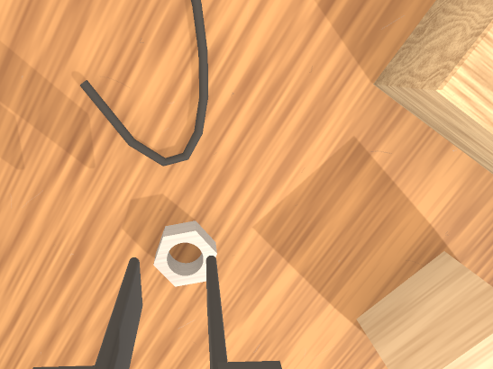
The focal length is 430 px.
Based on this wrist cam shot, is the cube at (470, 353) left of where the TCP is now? no
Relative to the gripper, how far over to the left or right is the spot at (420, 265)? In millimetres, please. 120 millimetres right
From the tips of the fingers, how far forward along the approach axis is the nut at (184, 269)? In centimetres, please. 3.7 centimetres
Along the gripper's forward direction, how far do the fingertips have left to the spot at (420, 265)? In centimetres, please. 4.4 centimetres
